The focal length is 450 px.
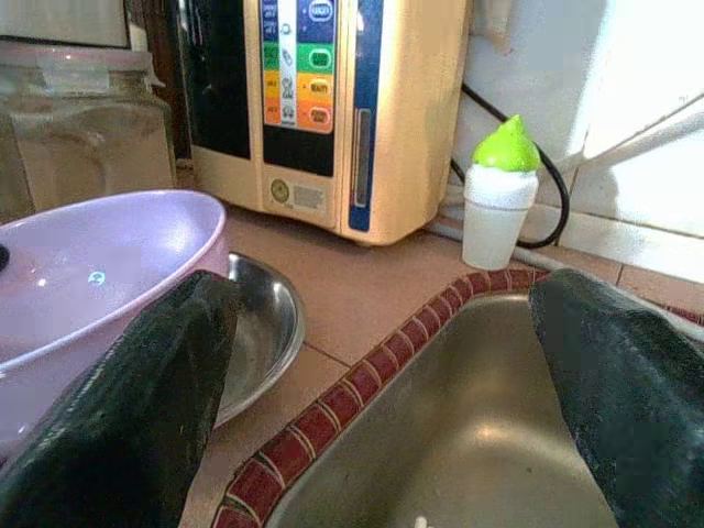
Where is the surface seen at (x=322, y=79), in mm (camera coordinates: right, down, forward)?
(-21, -127, 311)

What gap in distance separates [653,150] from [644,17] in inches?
3.96

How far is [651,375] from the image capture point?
0.206 feet

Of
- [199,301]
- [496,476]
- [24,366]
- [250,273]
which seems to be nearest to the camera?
[199,301]

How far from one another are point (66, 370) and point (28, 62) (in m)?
0.26

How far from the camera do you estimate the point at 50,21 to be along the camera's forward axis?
287 mm

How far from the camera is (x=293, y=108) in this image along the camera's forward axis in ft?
1.09

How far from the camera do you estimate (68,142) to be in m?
0.30

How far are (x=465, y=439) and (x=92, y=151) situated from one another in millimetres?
352

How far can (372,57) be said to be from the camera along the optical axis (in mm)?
287

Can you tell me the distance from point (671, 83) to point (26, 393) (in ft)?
1.42

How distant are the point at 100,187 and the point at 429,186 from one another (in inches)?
10.03

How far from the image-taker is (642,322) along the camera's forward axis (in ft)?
0.23

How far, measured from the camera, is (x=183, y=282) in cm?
8.6

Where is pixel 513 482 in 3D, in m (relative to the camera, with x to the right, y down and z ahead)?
(0.124, 0.172, 0.335)

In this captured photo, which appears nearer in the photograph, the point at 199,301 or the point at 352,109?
the point at 199,301

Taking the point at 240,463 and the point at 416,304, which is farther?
the point at 416,304

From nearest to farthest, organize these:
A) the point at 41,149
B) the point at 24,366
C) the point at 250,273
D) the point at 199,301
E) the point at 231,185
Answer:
the point at 199,301
the point at 24,366
the point at 250,273
the point at 41,149
the point at 231,185

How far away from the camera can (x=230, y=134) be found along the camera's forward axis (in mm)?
378

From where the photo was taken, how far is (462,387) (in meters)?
0.34

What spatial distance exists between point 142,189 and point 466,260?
268 mm

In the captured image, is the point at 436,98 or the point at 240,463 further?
the point at 436,98

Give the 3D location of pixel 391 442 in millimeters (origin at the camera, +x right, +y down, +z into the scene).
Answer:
(23, 109, 258)
